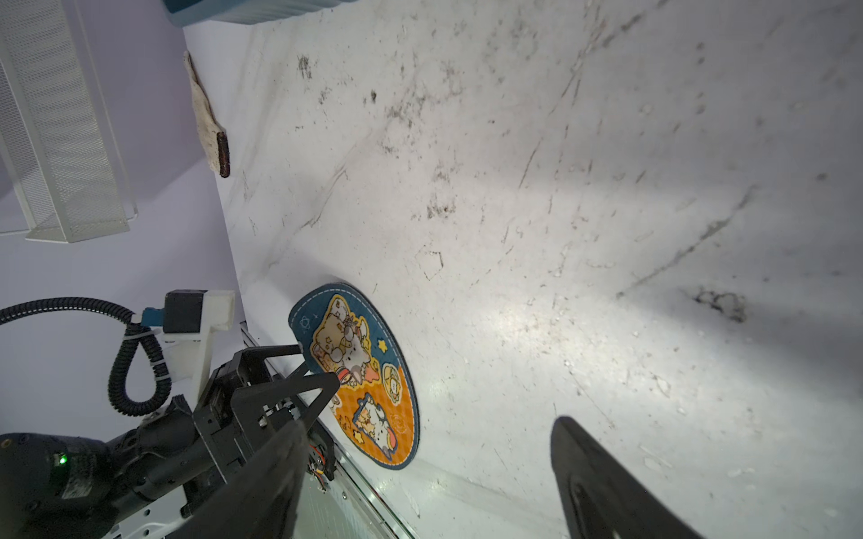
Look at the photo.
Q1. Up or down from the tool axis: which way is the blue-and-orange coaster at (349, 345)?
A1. down

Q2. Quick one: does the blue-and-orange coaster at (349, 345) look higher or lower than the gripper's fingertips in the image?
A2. higher

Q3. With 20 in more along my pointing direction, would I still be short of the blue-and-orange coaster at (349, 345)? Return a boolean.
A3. false

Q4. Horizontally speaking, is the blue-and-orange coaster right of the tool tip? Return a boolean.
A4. false

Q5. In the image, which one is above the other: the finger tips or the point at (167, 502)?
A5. the finger tips

